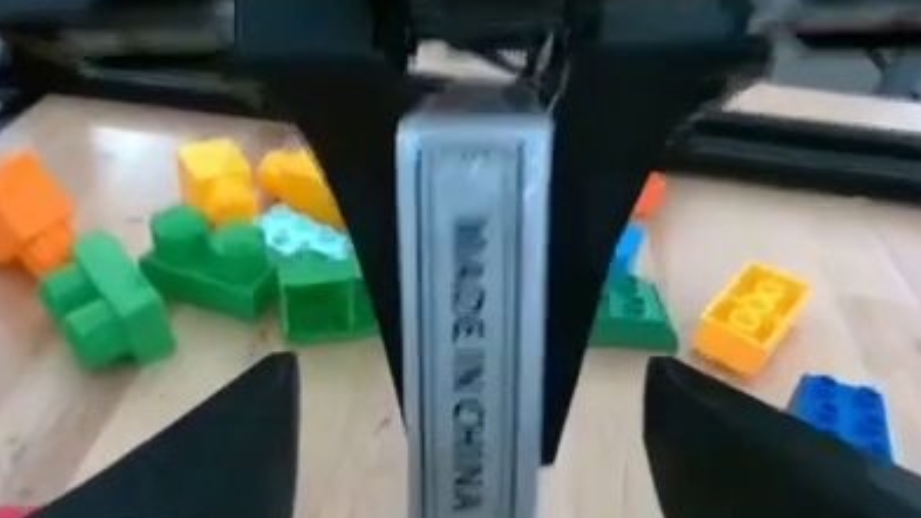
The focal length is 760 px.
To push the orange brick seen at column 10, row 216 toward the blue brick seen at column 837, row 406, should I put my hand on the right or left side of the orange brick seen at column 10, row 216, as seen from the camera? left
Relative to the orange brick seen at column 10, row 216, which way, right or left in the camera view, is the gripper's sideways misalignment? right
